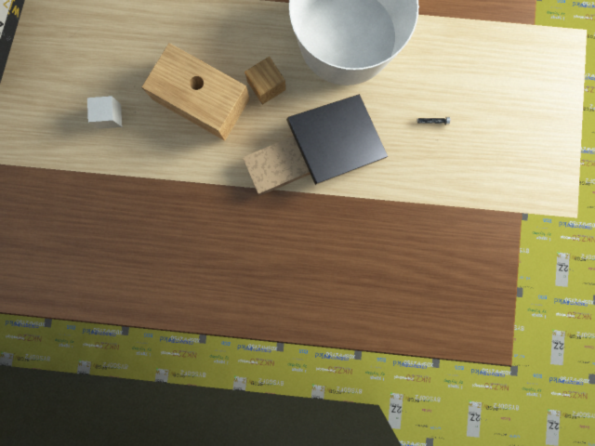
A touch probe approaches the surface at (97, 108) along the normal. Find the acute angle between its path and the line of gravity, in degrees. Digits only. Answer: 0
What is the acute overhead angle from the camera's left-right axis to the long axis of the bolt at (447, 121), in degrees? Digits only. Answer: 1
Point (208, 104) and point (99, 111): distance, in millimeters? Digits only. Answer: 116
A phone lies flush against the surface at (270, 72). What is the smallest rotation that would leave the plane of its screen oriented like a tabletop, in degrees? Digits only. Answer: 0
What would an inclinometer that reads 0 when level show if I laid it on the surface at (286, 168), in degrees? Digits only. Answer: 0
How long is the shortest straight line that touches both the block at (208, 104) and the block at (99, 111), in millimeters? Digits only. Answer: 35
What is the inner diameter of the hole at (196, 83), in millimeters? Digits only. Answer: 15
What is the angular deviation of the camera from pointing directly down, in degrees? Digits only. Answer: 4
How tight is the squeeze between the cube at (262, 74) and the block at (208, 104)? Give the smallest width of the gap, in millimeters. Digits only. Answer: 8
